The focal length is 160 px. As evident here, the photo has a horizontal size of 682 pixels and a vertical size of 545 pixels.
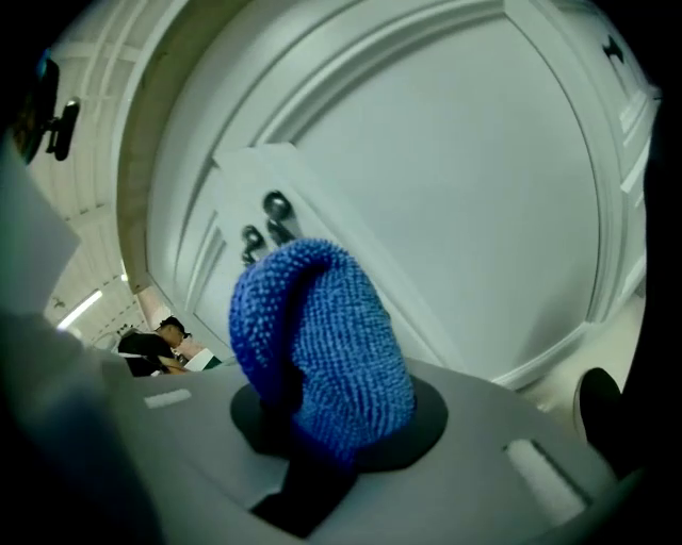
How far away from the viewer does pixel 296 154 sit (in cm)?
8.2

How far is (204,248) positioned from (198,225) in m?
0.025

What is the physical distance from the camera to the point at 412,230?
3.58 inches

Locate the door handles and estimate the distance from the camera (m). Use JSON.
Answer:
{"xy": [277, 203], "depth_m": 0.090}

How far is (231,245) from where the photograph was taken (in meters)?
0.124

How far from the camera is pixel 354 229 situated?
0.096 meters

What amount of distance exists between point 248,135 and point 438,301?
0.176 metres

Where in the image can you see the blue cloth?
[319, 330]

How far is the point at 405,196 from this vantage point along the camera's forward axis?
8.3 centimetres

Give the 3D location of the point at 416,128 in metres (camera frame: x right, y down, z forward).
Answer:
(0.039, -0.075, 0.065)

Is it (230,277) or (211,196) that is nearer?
(211,196)

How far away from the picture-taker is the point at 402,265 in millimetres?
102

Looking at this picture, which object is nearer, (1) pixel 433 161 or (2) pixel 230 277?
(1) pixel 433 161

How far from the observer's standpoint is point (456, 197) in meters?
0.076

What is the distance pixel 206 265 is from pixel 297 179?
0.145m

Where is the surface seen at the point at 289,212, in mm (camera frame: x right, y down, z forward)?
(-34, -36, 95)

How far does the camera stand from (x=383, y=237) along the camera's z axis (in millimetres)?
97

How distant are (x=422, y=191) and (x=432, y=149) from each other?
2.4cm

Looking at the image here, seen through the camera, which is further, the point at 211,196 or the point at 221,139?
the point at 211,196
